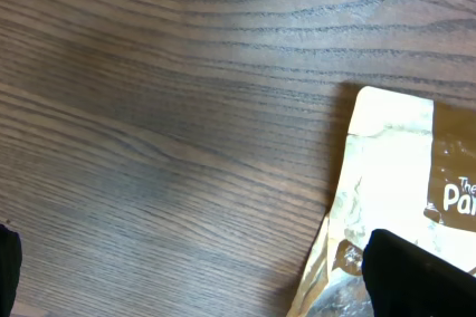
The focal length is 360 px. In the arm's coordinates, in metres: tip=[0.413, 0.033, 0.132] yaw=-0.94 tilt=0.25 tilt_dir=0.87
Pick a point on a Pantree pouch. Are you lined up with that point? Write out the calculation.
Pantree pouch: pixel (440, 184)
Spot straight below the gripper: (199, 123)
Offset right in the picture ≈ 0.131 m
Offset up in the picture ≈ -0.022 m
Picture right, in the arm's axes = (cos(yaw), sin(yaw)) = (cos(-0.94), sin(-0.94)) = (0.590, -0.808)
Picture up, in the arm's axes = (-sin(yaw), cos(yaw)) = (0.808, 0.590)
Move = offset right × picture right + offset up × picture up = 0.131 × (0.590, -0.808) + (-0.022) × (0.808, 0.590) = (0.060, -0.119) m
Target = tip + move = (0.413, 0.033) + (0.060, -0.119) = (0.473, -0.086) m
Distance to move = √(0.060² + (-0.119)²) = 0.133 m
Lined up (within 0.02 m)? 0.133 ≥ 0.02, so no
